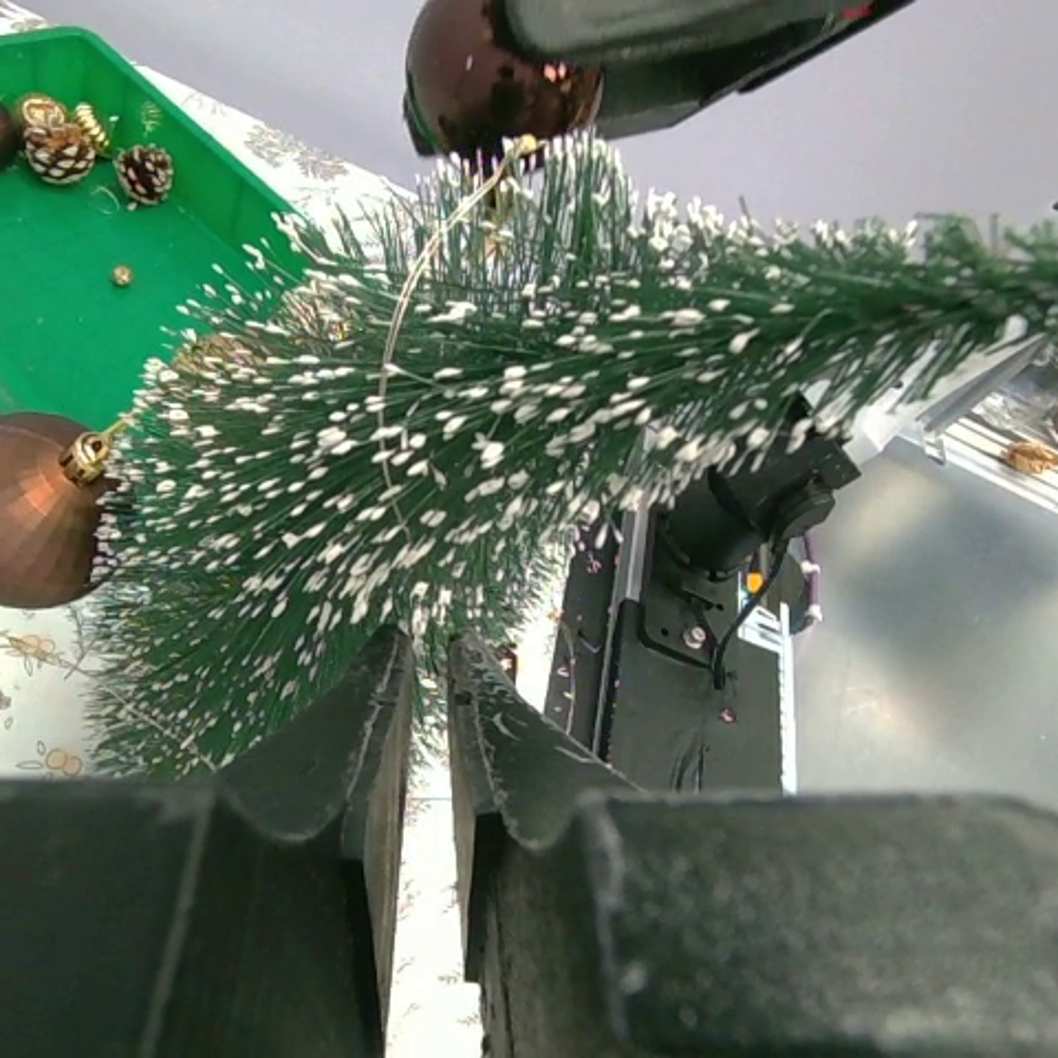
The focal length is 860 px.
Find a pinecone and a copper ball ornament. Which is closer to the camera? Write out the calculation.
Pinecone: at (60, 153), depth ≈ 59.0 cm
Copper ball ornament: at (474, 98), depth ≈ 15.0 cm
Compare the depths: 15.0 < 59.0
Answer: copper ball ornament
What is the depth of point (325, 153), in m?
0.747
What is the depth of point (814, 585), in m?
0.635
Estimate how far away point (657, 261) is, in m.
0.127
